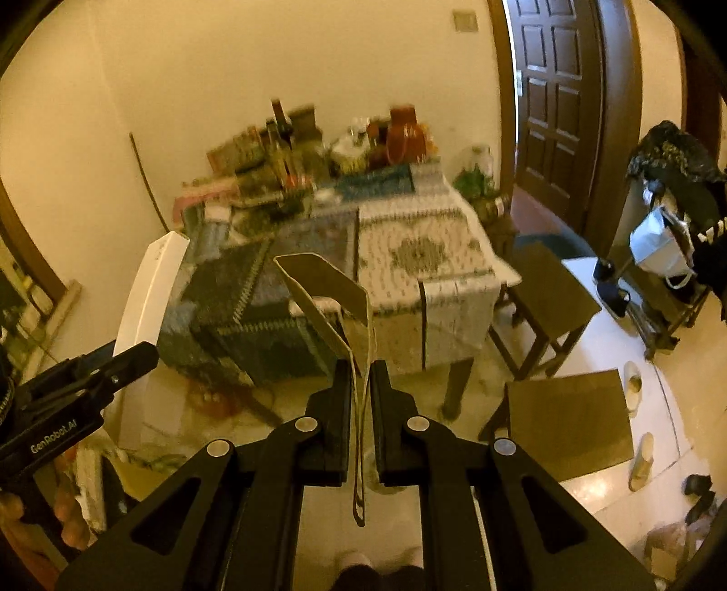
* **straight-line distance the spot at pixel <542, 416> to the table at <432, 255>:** 43.2 cm
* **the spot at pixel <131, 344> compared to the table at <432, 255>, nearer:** the spot at pixel <131, 344>
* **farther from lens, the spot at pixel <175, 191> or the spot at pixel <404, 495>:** the spot at pixel <175, 191>
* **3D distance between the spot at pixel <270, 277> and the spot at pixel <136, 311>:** 36.6 cm
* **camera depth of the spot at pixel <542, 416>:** 47.4 cm
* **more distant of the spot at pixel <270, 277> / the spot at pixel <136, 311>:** the spot at pixel <270, 277>
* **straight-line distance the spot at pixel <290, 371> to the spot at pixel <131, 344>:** 44.7 cm
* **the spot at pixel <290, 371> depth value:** 56.6 cm
